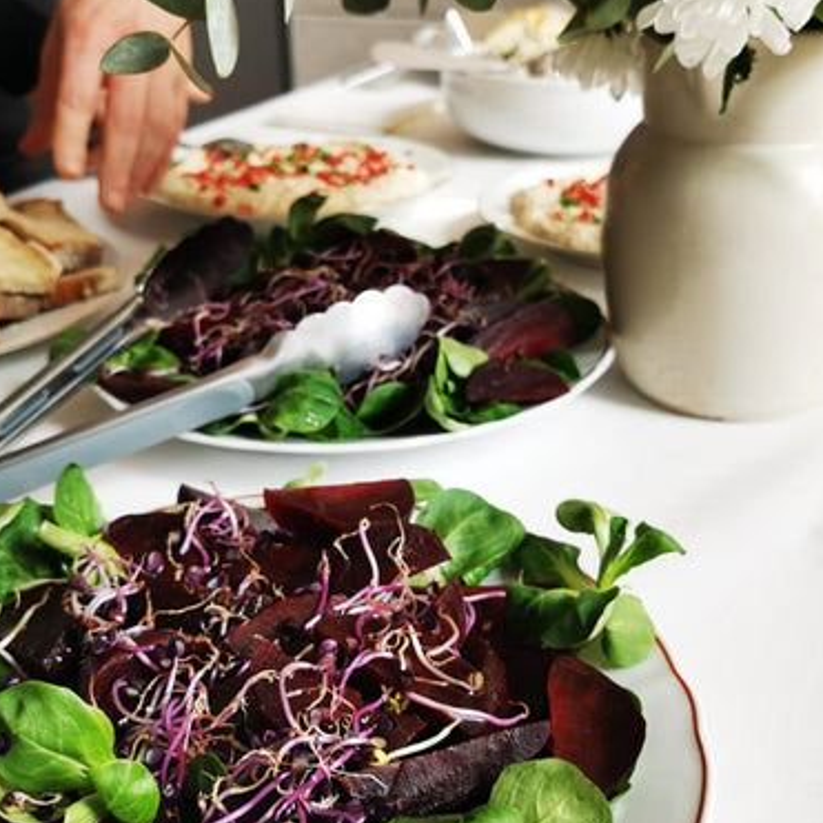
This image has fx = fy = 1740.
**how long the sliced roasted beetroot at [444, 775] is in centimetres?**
Approximately 7.0 cm.

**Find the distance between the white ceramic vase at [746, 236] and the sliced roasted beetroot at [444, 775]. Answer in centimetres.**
Around 36.7 cm, point to point.

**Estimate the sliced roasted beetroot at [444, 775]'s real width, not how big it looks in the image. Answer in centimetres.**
2.2 cm

